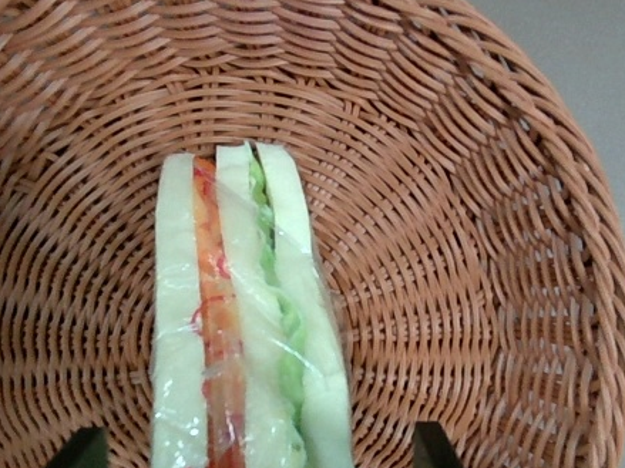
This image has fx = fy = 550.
<question>When you look at this picture and think about how far things are from the camera, which would you say is nearer, the sandwich at pixel [249, 381] or the point at [612, 232]?</question>
<answer>The sandwich at pixel [249, 381], it seems.</answer>
<question>How far apart are the sandwich at pixel [249, 381] and the point at [534, 285] in real space, point to point in centimeters?</question>
<answer>Roughly 12.6 cm.</answer>
<question>How far into the scene is the point at [534, 285], counting from the camera in centimeters?</question>
<answer>It's 20.8 cm away.</answer>
<question>Give me the depth of the point at [161, 191]. (Unit: centimeters)</question>
<answer>Looks like 18.1 cm.</answer>
<question>How far away does the point at [541, 286] sit from the point where this was shot in centimeters?</question>
<answer>20.7 cm, roughly.</answer>
<question>Along the viewing direction, how far away is the point at [480, 416] in centimeters?</question>
<answer>That's 22.9 cm.</answer>
<question>How far away from the viewer does the point at [342, 273] sit in centimeters?</question>
<answer>22.4 cm from the camera.</answer>
